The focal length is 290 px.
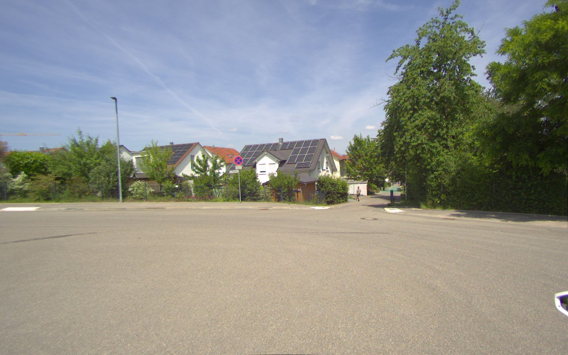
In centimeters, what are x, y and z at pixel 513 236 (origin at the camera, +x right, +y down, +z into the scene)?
(656, 158, 840)

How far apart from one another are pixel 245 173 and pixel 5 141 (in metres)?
15.8

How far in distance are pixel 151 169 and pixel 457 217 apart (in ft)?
62.7

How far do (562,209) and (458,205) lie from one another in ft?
13.6

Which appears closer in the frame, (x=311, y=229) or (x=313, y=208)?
(x=311, y=229)

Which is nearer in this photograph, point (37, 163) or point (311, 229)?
point (311, 229)

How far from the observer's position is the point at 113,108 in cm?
1731

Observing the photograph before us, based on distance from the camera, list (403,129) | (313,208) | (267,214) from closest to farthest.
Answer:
(267,214) < (313,208) < (403,129)

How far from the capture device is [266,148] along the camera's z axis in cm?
3661

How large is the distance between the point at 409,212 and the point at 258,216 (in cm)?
785

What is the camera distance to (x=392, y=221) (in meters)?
11.4

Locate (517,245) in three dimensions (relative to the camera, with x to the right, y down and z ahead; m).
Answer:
(5.76, 1.56, 7.24)

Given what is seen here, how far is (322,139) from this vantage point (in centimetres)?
3885

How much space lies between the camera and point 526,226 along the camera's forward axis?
33.4 ft

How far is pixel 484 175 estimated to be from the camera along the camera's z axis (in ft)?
47.7

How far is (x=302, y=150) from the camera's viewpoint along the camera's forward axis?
3735 cm

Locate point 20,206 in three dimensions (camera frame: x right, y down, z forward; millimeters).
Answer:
(-14063, 1356, 15425)

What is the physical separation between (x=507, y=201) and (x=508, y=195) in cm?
29

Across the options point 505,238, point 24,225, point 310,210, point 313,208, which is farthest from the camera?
point 313,208

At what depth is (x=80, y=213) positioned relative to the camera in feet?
41.5

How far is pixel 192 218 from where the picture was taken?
1164 centimetres

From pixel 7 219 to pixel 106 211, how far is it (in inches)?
142

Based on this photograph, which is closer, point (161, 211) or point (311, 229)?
point (311, 229)
